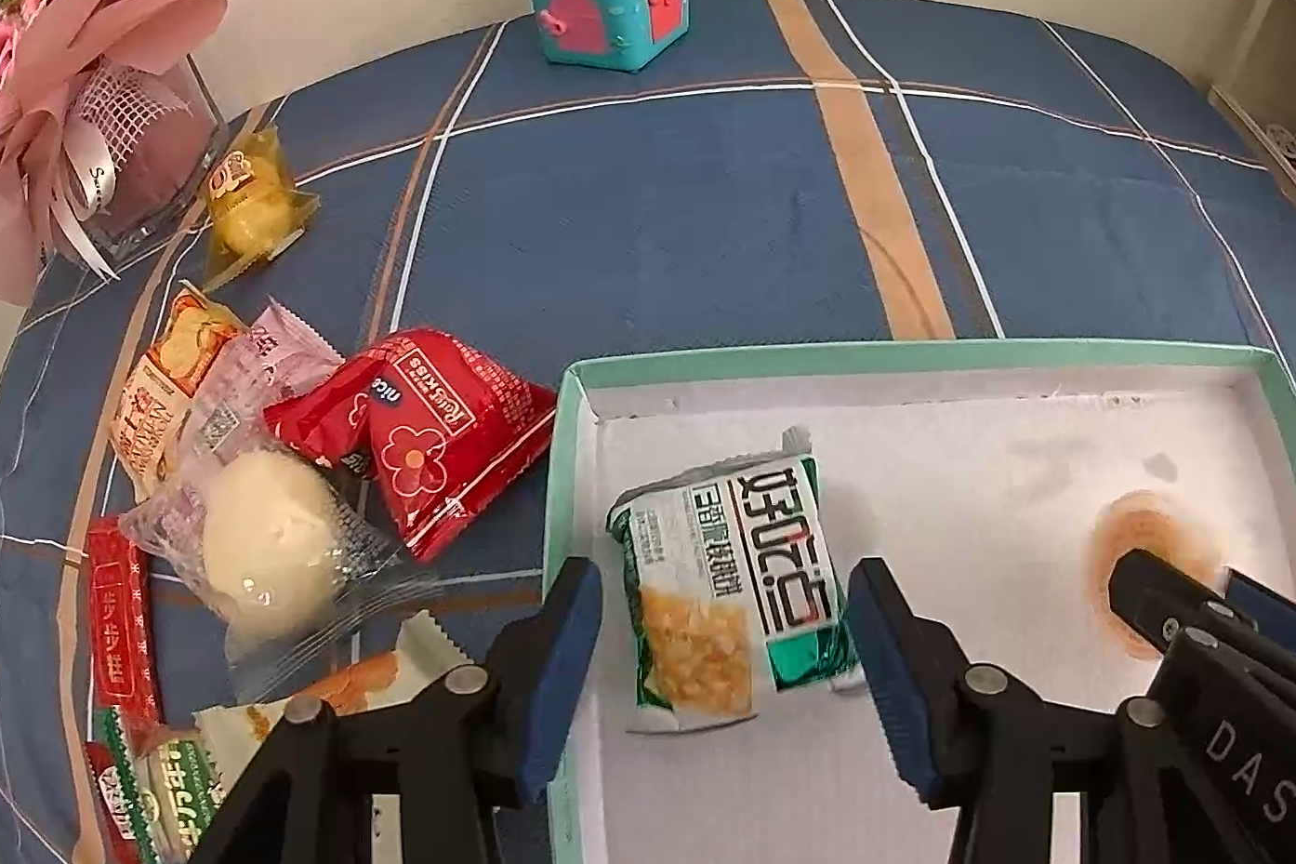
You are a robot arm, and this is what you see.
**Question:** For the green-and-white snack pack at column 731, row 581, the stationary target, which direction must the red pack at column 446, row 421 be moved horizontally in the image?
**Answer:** right

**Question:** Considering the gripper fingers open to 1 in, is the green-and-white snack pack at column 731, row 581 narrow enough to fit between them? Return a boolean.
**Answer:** false

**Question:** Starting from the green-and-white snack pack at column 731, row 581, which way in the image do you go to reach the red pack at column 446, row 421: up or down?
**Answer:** up

